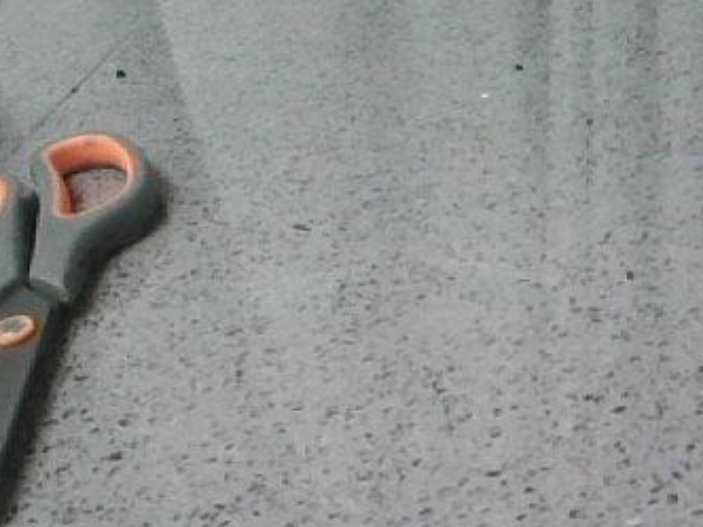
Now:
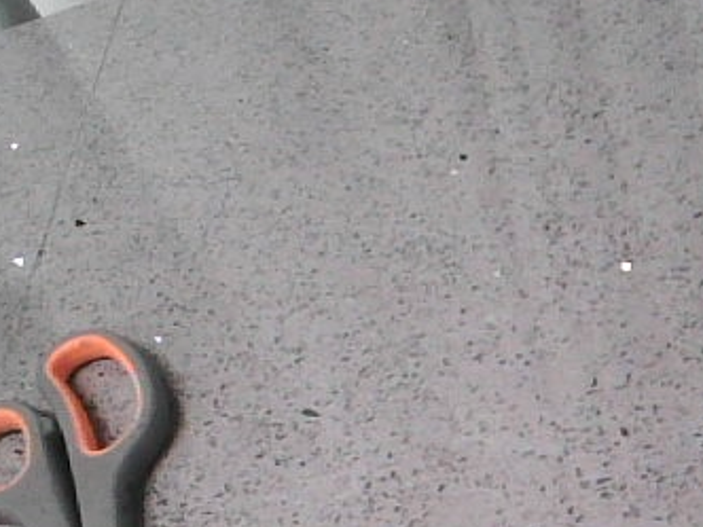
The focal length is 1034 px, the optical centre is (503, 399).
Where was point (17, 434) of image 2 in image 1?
out of view
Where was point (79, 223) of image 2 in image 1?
[120, 74]
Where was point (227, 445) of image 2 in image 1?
[205, 241]
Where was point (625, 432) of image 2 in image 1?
[630, 275]
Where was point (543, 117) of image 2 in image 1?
[607, 49]
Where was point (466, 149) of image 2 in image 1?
[524, 63]
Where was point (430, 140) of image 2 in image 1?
[489, 54]
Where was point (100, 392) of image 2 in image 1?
[91, 189]
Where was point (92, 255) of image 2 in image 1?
[124, 96]
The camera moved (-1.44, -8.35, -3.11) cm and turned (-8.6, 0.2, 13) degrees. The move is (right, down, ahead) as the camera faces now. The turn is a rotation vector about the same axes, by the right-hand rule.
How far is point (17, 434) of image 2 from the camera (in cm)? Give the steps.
Same point in image 1: out of view, so can't triangulate
Estimated depth: about 35.5 cm
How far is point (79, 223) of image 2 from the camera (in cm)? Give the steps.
Same point in image 1: (120, 74)
Lens distortion: small
With the camera's turn undone = (120, 74) rotated by (8.6, -0.2, -13) degrees = (10, -2)
Shift in y = -2 - 223 = -225 px
Pixels from centre = -2 - 399 = -401 px
Depth = (focal length * move down - pixels from centre * move ahead) / shift = (1034 * (-8.35) - (-401) * (-3.11)) / (-225) = (-8633.9 - 1247.11) / (-225) = -9881.01 / (-225) = 43.9 cm
